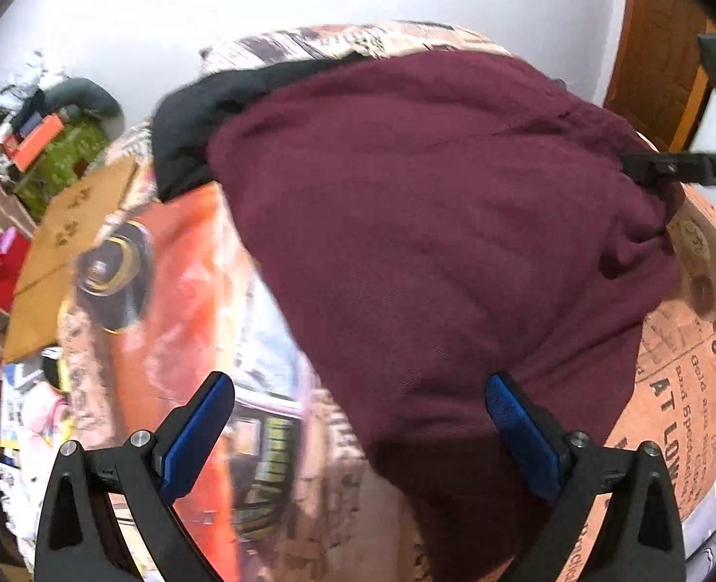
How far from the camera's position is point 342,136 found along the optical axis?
0.565 ft

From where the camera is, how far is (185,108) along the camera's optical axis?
250mm

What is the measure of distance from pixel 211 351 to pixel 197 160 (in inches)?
8.04

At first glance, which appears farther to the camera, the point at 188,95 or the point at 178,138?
the point at 188,95

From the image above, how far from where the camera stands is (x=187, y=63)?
3.037 feet

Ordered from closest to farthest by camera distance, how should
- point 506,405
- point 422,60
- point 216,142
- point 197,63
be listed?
1. point 506,405
2. point 422,60
3. point 216,142
4. point 197,63

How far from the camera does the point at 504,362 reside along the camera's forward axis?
125mm

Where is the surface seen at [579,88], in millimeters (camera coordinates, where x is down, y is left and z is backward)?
(-1373, -1496, -1256)

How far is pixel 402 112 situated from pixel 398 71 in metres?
0.04

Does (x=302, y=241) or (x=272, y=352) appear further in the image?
(x=272, y=352)

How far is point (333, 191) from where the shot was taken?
159mm

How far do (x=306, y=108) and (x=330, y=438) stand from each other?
0.22 meters

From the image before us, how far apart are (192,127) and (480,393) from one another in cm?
33.1

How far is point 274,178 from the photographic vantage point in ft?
0.58

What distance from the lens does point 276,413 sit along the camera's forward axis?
0.536 feet

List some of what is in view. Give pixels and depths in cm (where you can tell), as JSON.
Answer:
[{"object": "wooden door", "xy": [653, 57]}, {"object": "black garment", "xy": [197, 121], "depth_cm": 23.9}, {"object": "printed bedsheet", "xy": [172, 278], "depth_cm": 21.8}, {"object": "maroon garment", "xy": [432, 248]}, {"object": "cardboard box", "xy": [69, 239]}]

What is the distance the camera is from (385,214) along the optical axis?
0.15 meters

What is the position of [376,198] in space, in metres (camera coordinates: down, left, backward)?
(-0.048, -0.009, -0.151)
